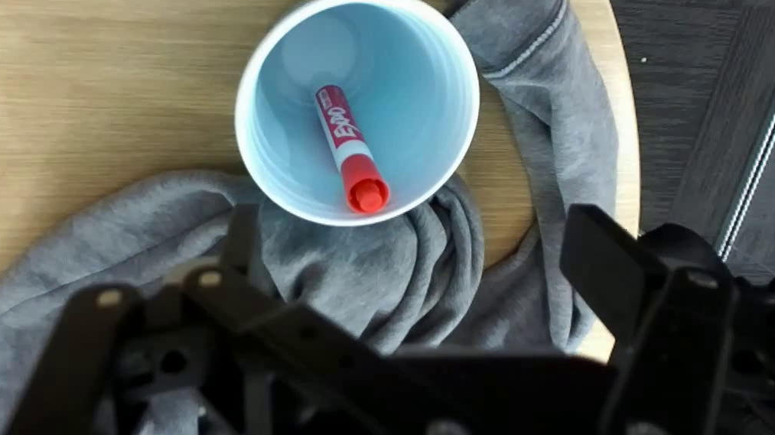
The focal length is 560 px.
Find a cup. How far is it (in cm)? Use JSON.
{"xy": [366, 42], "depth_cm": 30.8}
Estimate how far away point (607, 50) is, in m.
0.355
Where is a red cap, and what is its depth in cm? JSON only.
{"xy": [366, 191], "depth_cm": 22.7}
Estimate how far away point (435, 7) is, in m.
0.328
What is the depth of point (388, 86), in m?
0.297
